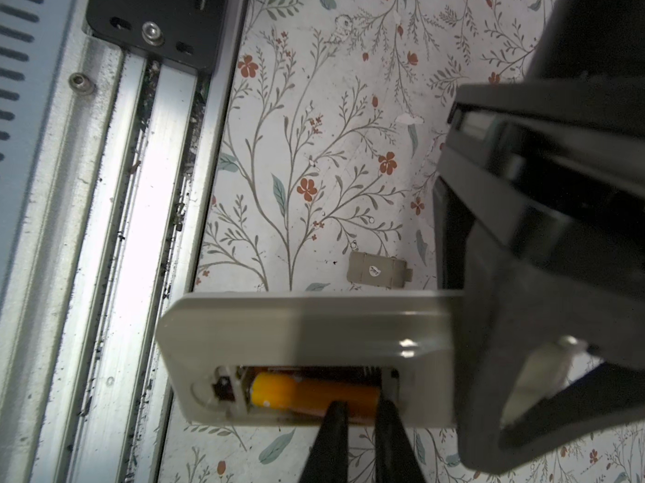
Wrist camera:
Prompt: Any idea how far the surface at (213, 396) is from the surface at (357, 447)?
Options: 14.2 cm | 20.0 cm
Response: 20.0 cm

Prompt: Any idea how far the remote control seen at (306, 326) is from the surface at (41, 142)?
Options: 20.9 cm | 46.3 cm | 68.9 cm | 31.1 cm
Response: 20.9 cm

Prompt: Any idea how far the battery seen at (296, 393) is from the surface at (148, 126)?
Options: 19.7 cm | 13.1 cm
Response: 19.7 cm

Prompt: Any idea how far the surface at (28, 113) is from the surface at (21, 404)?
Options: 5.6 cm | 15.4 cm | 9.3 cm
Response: 15.4 cm

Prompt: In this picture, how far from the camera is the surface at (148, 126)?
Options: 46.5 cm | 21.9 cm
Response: 21.9 cm

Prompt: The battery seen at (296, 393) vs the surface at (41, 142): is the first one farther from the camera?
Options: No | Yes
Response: No

